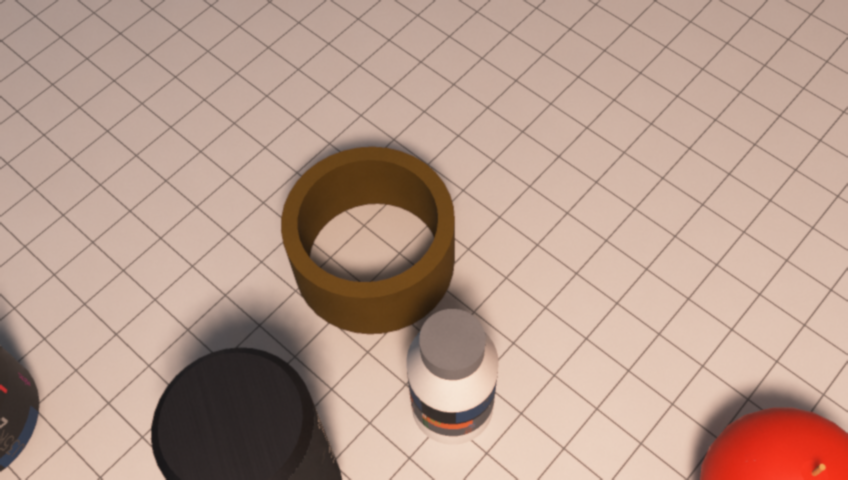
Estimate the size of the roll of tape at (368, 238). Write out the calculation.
Real span ≈ 10.4 cm
Opposite edges: (368, 147), (368, 333)
Span in pixels = 333 - 147 = 186 px
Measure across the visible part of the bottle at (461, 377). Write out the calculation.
Real span ≈ 4.1 cm
Opposite edges: (408, 377), (496, 377)
Span in pixels = 496 - 408 = 88 px
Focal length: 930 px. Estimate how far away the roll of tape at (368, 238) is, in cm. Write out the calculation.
Depth = focal length × real span / span in pixels = 930 × 10.4 / 186 = 52.0 cm
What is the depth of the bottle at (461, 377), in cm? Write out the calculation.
Depth = focal length × real span / span in pixels = 930 × 4.1 / 88 = 43.3 cm
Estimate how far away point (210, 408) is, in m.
0.375
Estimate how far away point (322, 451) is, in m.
0.401
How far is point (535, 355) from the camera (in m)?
0.512
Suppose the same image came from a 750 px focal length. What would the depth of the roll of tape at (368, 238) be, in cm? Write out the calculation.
Depth = focal length × real span / span in pixels = 750 × 10.4 / 186 = 41.9 cm
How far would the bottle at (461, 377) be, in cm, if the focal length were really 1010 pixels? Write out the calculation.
Depth = focal length × real span / span in pixels = 1010 × 4.1 / 88 = 47.1 cm
